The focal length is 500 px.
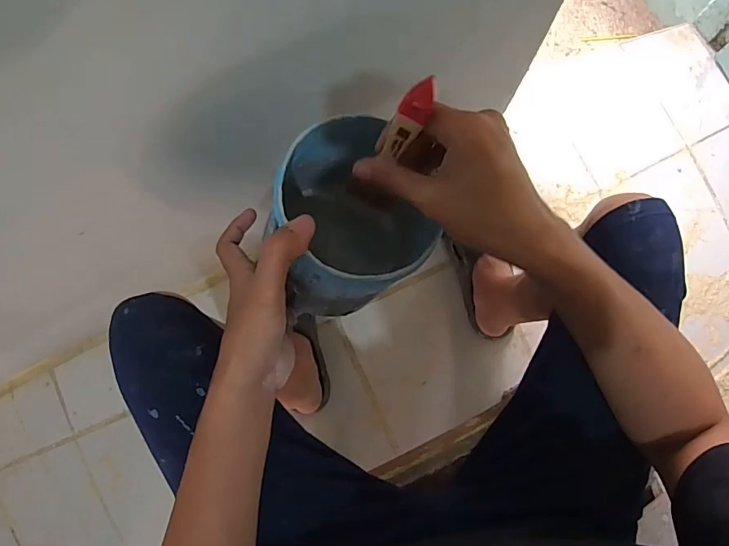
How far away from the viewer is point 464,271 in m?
0.89

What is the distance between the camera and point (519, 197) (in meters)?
0.31

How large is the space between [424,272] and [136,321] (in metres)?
0.61

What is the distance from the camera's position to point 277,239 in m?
0.34

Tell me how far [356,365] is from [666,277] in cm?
61.7

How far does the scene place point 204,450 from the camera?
0.35 m

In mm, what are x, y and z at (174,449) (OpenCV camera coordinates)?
(-160, 150, 386)

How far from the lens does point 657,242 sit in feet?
1.26

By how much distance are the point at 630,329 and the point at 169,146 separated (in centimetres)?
43.7

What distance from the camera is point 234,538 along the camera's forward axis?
0.35 metres

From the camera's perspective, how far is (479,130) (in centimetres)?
30.3

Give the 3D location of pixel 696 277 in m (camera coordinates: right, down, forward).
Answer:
(0.738, 0.003, 0.936)

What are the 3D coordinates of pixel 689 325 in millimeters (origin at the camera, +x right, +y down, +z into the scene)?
(691, 105, 899)

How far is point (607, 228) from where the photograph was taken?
40.7 cm

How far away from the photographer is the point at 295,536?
446mm
